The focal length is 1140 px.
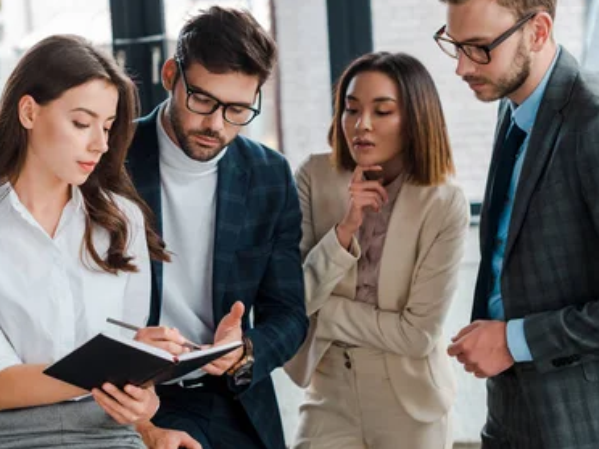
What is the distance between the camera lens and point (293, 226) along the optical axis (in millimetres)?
2646

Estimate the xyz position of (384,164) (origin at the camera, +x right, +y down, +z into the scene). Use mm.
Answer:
(212, -149, 2874)

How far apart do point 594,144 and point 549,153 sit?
115 mm

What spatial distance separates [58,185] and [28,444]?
0.52m

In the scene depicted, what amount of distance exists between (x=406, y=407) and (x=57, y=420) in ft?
3.16

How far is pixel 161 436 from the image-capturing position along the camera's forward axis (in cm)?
229

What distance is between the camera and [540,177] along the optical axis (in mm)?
2180

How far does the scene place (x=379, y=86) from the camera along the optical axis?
9.15 feet

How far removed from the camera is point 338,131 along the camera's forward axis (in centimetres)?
289

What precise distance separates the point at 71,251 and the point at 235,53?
1.82ft

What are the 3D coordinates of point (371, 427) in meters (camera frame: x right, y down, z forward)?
(0.17, 0.49, 2.75)

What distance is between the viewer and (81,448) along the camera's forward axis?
2040 mm

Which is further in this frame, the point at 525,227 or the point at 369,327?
the point at 369,327

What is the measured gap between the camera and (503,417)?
7.84 feet

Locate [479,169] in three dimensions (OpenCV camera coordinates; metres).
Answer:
(0.76, -0.23, 4.88)

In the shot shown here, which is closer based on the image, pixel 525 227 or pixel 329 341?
pixel 525 227

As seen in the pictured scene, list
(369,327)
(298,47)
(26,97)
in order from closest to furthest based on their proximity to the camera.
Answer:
(26,97) < (369,327) < (298,47)

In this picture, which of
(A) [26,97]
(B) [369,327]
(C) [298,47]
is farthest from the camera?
(C) [298,47]

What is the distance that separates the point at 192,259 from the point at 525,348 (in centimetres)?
77

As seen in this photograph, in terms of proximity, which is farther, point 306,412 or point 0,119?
point 306,412

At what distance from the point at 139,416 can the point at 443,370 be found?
1023 mm

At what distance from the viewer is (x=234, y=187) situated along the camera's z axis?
8.30 feet

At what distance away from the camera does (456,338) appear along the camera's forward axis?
2.27 m
